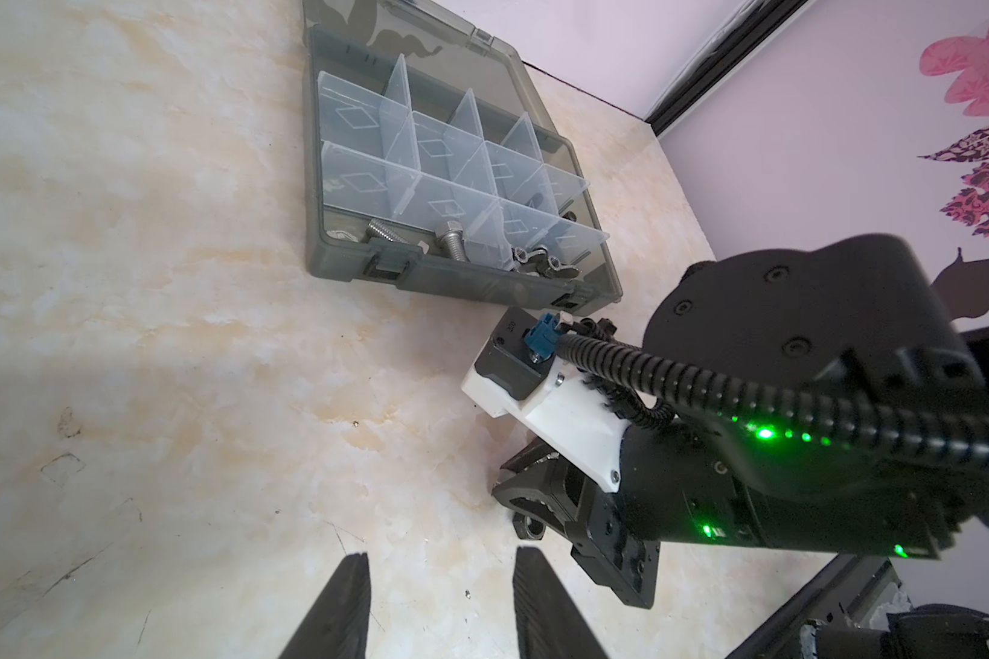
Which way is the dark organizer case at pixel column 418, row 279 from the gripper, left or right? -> left
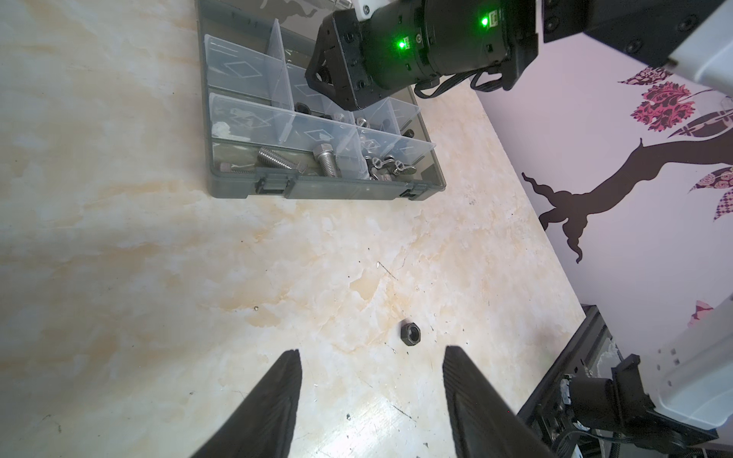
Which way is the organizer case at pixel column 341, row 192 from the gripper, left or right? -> left
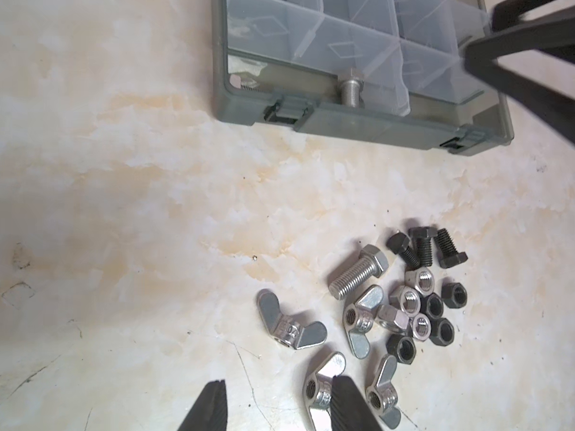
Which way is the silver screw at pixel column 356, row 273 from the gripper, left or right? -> right
